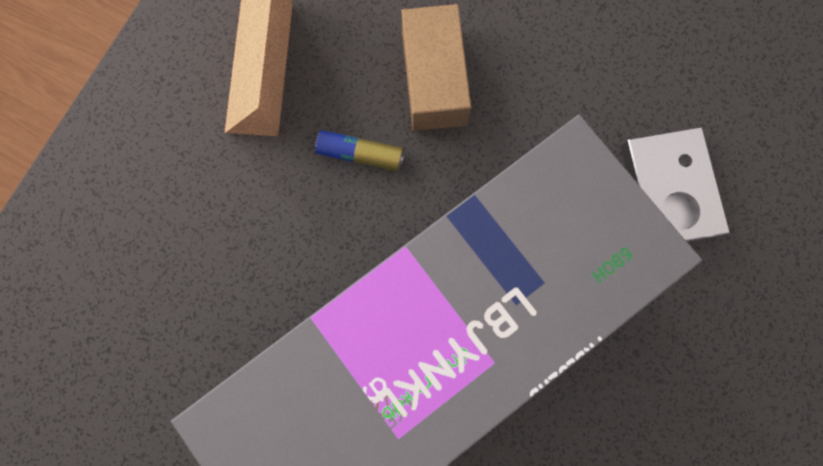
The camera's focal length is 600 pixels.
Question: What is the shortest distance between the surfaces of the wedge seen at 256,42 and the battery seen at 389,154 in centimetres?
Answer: 3 cm

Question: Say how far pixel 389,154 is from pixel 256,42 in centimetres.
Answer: 10 cm

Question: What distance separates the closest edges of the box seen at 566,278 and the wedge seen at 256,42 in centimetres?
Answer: 11 cm

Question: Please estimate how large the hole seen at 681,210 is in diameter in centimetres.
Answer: 2 cm

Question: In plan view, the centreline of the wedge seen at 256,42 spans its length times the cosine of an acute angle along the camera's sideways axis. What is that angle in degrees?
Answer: 86 degrees

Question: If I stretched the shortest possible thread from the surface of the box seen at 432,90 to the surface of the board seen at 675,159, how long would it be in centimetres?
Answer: 9 cm

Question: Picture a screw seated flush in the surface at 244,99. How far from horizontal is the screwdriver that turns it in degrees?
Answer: 35 degrees

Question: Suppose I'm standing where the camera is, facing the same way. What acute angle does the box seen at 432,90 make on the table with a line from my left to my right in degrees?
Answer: 84 degrees

